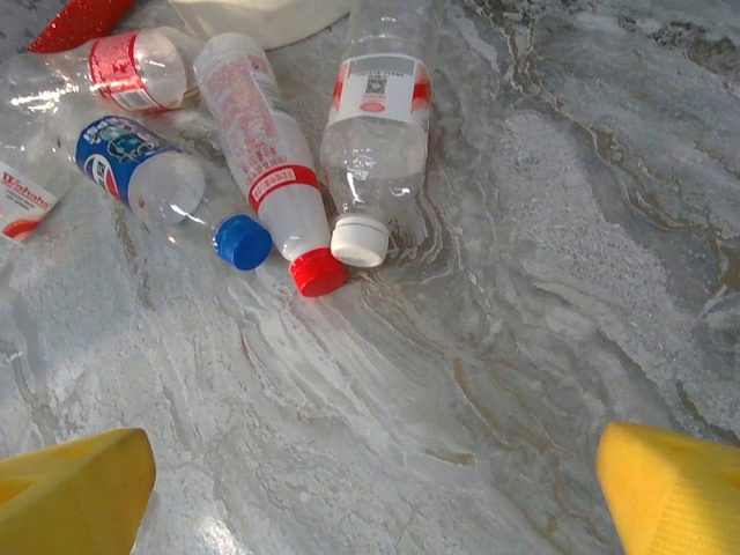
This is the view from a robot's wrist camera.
distance camera the red cap at (x=317, y=272)
25.8 centimeters
Test: the red cap at (x=317, y=272) width greater than 5 centimeters?
no
How much jaw opening does the blue cap at (x=243, y=243) require?
3.4 centimeters
Would you mind estimating how wide the white cap at (x=361, y=236) is?
3.1 centimeters
what depth is the red-and-white label at (x=113, y=68) at
36.0 centimeters
What's the camera depth reading for the blue cap at (x=243, y=243)?
26.4 centimeters
